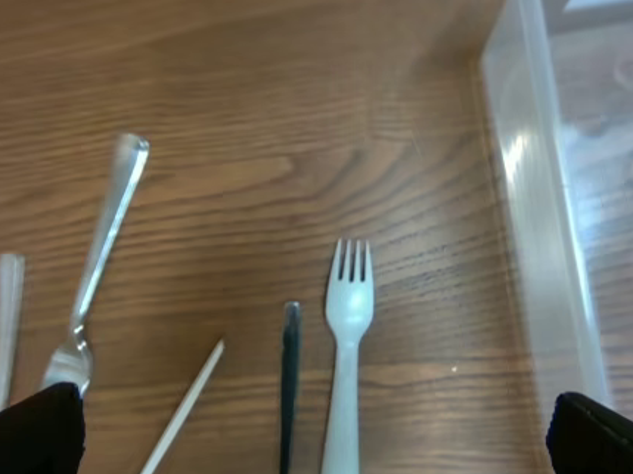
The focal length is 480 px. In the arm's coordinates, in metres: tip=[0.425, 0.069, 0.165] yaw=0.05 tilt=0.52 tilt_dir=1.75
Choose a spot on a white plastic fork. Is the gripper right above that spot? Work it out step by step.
White plastic fork: pixel (348, 310)
Spot straight below the gripper: (339, 319)
Error right in the picture ≈ 0.005 m
Error up in the picture ≈ 0.005 m
Picture right, in the arm's axes = (cos(yaw), sin(yaw)) = (cos(0.05), sin(0.05)) = (0.999, 0.050)
Picture up, in the arm's axes = (-sin(yaw), cos(yaw)) = (-0.050, 0.999)
Move = error right * picture right + error up * picture up = 0.005 * (0.999, 0.050) + 0.005 * (-0.050, 0.999) = (0.005, 0.005) m
New position = tip + move = (0.425, 0.069) + (0.005, 0.005) = (0.430, 0.074) m
Length of the move = sqrt(0.005^2 + 0.005^2) = 0.007 m
Lined up (within 0.02 m)? 0.007 < 0.02, so yes
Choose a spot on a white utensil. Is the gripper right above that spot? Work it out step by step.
White utensil: pixel (171, 430)
Spot straight below the gripper: (339, 319)
Error right in the picture ≈ -0.094 m
Error up in the picture ≈ -0.064 m
Picture right, in the arm's axes = (cos(yaw), sin(yaw)) = (cos(0.05), sin(0.05)) = (0.999, 0.050)
Picture up, in the arm's axes = (-sin(yaw), cos(yaw)) = (-0.050, 0.999)
Move = error right * picture right + error up * picture up = -0.094 * (0.999, 0.050) + (-0.064) * (-0.050, 0.999) = (-0.091, -0.069) m
New position = tip + move = (0.425, 0.069) + (-0.091, -0.069) = (0.334, 0.000) m
Length of the move = sqrt((-0.091)^2 + (-0.069)^2) = 0.114 m
Lined up (within 0.02 m)? 0.114 >= 0.02, so no
